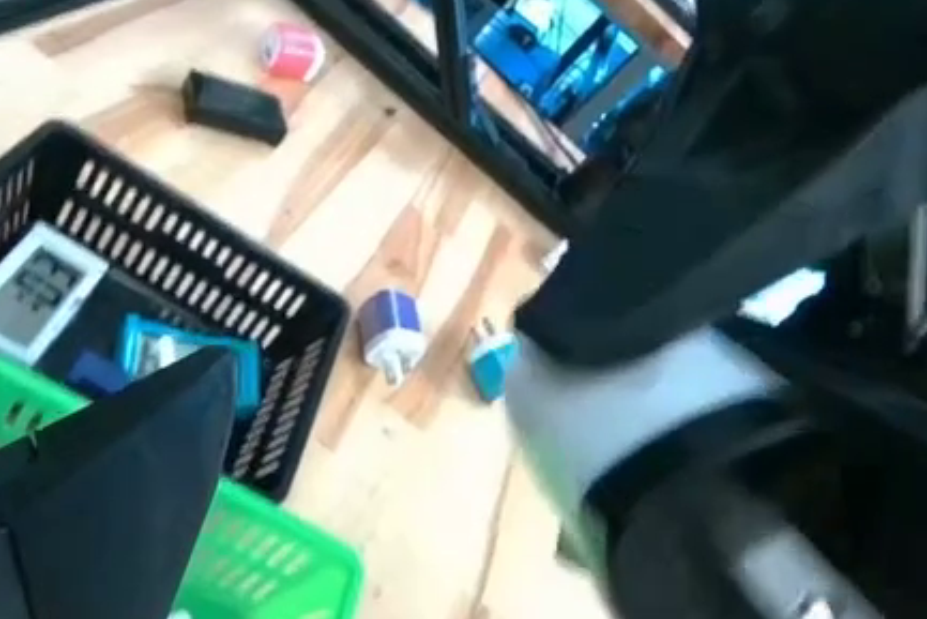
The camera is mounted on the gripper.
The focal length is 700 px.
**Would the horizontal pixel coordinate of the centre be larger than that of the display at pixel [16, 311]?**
yes

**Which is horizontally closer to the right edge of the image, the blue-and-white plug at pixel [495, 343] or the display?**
the blue-and-white plug

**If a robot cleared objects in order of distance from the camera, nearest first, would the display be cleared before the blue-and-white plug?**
yes

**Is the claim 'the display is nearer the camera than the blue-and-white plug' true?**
yes

